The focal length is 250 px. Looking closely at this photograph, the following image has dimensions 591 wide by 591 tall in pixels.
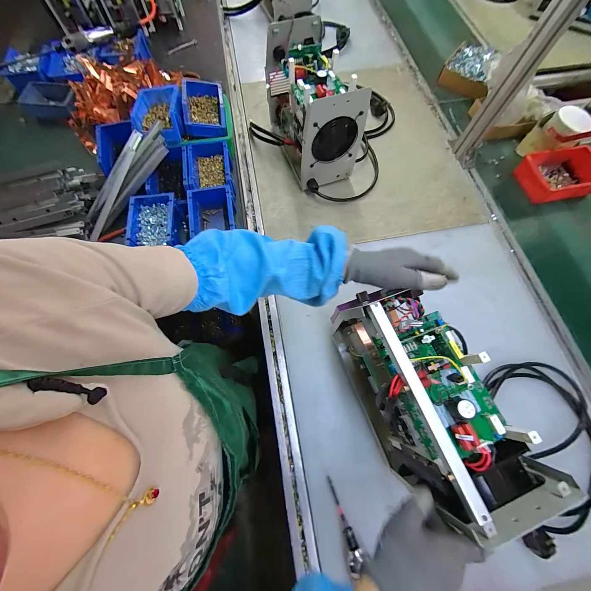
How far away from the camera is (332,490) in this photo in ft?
1.486

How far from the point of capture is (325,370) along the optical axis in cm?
54.7

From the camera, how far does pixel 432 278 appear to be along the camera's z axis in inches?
12.87

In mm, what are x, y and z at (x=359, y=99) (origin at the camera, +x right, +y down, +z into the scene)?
(129, -393, 500)

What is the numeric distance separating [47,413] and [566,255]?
3.344ft

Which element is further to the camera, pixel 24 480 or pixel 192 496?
pixel 192 496

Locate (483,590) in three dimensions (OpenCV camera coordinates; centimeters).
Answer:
(32.2, 50.5, 42.6)

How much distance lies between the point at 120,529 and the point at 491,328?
70.0 centimetres

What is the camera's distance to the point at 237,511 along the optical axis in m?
0.957

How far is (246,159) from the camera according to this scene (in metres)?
0.765

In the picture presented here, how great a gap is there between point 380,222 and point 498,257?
306 millimetres

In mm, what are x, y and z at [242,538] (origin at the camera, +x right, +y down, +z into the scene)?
(-189, 864, 884)

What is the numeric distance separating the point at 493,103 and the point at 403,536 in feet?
2.937

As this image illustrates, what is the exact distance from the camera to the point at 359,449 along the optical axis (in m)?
0.465

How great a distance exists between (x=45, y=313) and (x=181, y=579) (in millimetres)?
227

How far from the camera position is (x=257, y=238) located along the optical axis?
0.337m

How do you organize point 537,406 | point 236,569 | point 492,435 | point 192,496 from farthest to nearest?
point 236,569 > point 537,406 > point 492,435 > point 192,496

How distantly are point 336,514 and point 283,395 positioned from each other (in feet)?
0.721

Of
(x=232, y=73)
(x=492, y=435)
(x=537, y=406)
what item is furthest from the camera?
(x=232, y=73)

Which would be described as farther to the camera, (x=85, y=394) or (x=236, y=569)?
(x=236, y=569)

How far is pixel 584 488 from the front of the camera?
1.458 ft

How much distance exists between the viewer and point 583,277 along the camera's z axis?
634 mm

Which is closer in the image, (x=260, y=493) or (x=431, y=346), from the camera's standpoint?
(x=431, y=346)
